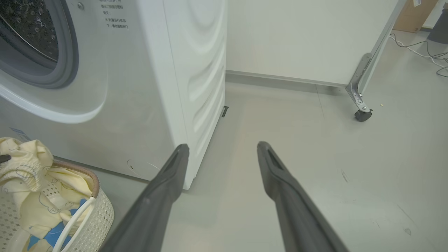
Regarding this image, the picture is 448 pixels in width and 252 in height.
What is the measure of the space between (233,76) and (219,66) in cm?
45.3

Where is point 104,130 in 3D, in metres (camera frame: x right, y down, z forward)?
(-0.248, 0.009, 0.358)

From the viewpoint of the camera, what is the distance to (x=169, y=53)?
249 mm

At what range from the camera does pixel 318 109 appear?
2.594 ft

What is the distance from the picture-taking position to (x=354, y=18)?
63.5cm

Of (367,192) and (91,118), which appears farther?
(367,192)

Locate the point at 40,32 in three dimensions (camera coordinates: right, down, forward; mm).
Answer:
(-363, -186, 321)

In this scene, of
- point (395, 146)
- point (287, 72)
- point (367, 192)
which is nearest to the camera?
point (367, 192)

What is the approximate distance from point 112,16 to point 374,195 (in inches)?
28.23

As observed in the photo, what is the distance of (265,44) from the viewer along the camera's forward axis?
0.765 metres

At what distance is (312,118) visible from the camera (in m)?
0.742

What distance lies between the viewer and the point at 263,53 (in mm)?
794

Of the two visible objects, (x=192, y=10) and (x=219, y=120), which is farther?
(x=219, y=120)

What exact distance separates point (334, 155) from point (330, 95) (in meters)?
0.398

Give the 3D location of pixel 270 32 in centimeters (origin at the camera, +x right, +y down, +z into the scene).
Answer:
(19.5, -39.4, 73.0)

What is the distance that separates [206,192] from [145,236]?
46.4 centimetres

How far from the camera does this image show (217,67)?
1.695 feet

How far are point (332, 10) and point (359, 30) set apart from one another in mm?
140

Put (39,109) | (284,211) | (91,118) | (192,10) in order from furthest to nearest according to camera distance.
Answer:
(39,109)
(91,118)
(192,10)
(284,211)

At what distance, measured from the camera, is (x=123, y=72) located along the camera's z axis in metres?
0.239

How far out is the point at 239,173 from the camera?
54.6cm

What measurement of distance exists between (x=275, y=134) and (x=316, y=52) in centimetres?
41.3
